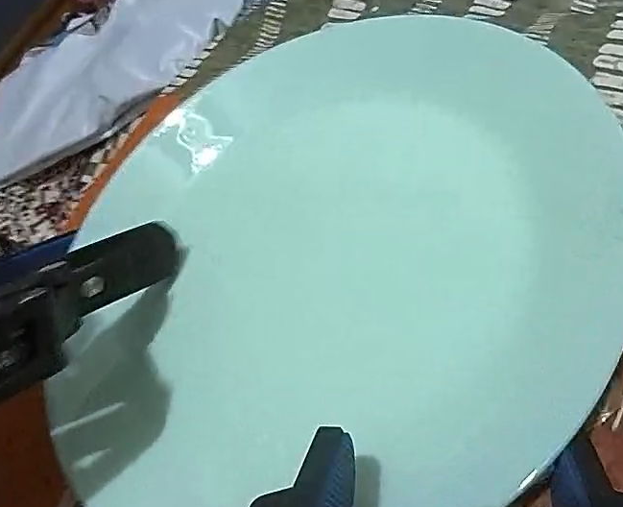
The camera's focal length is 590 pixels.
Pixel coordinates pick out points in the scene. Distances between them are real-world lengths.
The estimated distance from the spot at pixel (x=107, y=30) to the spot at pixel (x=93, y=124) is 0.22 meters.
The depth of the spot at pixel (x=443, y=217) is 0.16 meters.
Measured from the camera, the spot at pixel (x=93, y=124) is 0.53 meters away.
The spot at pixel (x=502, y=76) has a depth from the camera of 0.16 meters.
Looking at the spot at pixel (x=496, y=58) and the spot at pixel (x=107, y=30), the camera sits closer to the spot at pixel (x=496, y=58).
